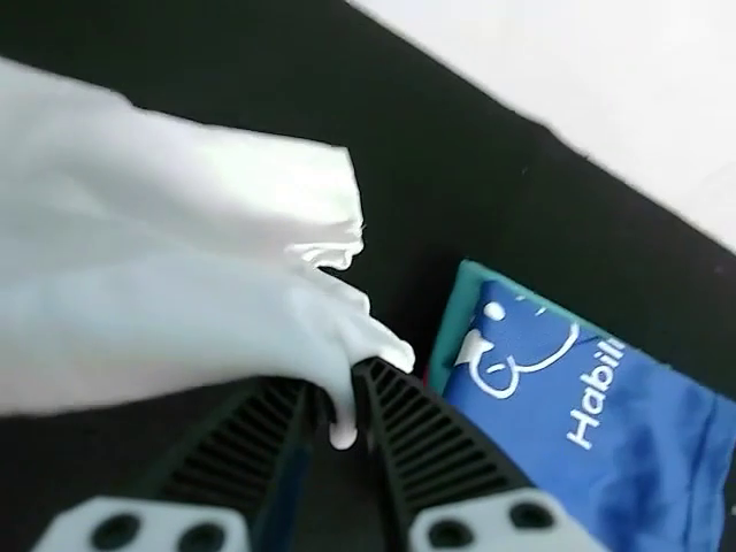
How far is the surface at [340, 506] from me, looking through this camera? In inches, please. Roughly is fine. Digits only. 12
How far is the surface at [346, 277] from me, looking through this camera? In inches, please. Roughly is fine. Digits only. 13
How far is the surface at [566, 146] from me, looking through this camera? In inches, please. Roughly is fine. Digits only. 17
How far is the surface at [43, 68] from me, looking through this camera? In inches, please. Roughly is fine. Digits only. 13
How far is the surface at [146, 98] from me, looking through this camera? In inches, please. Roughly is fine. Digits only. 13
How far is the surface at [24, 454] from me, looking through this camera? In inches, please. Roughly is fine. Digits only. 10
What's the 3D distance the surface at [723, 481] to the surface at [146, 98]? In inches, please. Roughly is fine. Digits only. 16
